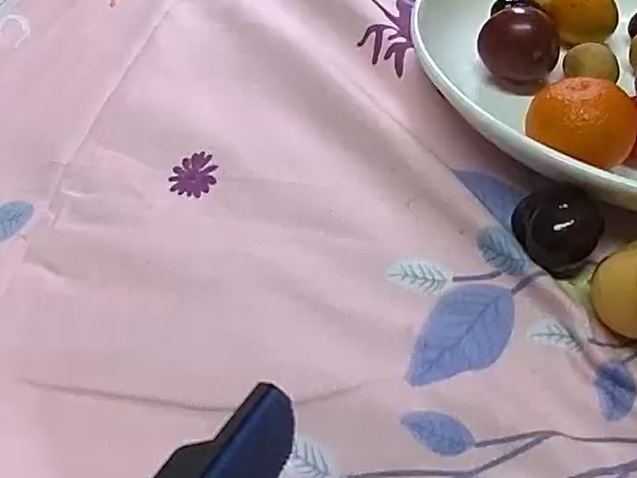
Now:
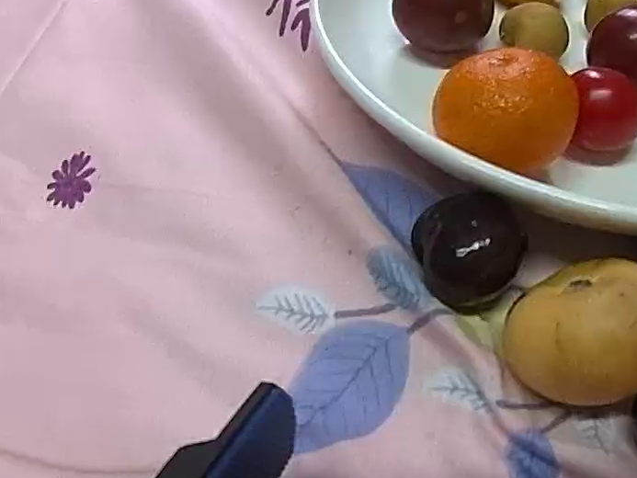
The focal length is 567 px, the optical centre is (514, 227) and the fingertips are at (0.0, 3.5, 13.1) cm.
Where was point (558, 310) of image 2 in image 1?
out of view
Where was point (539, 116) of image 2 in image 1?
[614, 126]
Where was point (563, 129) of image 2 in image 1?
[628, 138]
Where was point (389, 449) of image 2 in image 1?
[503, 378]
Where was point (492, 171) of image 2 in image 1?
[580, 166]
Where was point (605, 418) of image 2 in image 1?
out of view
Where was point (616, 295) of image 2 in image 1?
out of view
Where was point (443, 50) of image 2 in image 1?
[522, 80]
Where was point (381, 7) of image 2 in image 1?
[464, 44]
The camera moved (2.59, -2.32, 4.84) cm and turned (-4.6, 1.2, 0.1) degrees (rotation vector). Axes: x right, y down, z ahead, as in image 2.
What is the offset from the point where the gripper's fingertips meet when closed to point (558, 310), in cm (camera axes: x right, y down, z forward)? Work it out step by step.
Same point in image 1: out of view, so can't triangulate
Depth ≈ 13.7 cm
Right of the camera = (x - centre x) * depth / focal length = (558 - 514) * 13.7 / 567 = 1.1 cm
Down from the camera = (y - centre y) * depth / focal length = (310 - 227) * 13.7 / 567 = 2.0 cm
From the fingertips = (right, down, depth) - fingertips = (1.1, 2.0, 13.7) - (0.0, 3.5, 13.1) = (1.1, -1.5, 0.6) cm
Between the fingers? maybe
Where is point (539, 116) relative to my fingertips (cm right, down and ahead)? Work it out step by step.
Same point in image 1: (614, 126)
Lens distortion: small
Corrected for the turn = (614, 126) rotated by (4.6, -1.2, -0.1) degrees = (603, 79)
Parallax in x = 603 - 539 = 64 px
Pixels from centre = 603 - 514 = 89 px
Depth = (focal length * move right - pixels from centre * move ahead) / parallax = (567 * 2.59 - 89 * 4.84) / 64 = (1468.53 - 430.76) / 64 = 1037.77 / 64 = 16.2 cm
Right of the camera = (x - centre x) * depth / focal length = (539 - 514) * 16.2 / 567 = 0.7 cm
Down from the camera = (y - centre y) * depth / focal length = (116 - 227) * 16.2 / 567 = -3.2 cm
From the fingertips = (right, down, depth) - fingertips = (0.7, -3.2, 16.2) - (0.0, 3.5, 13.1) = (0.7, -6.7, 3.1) cm
Between the fingers? no
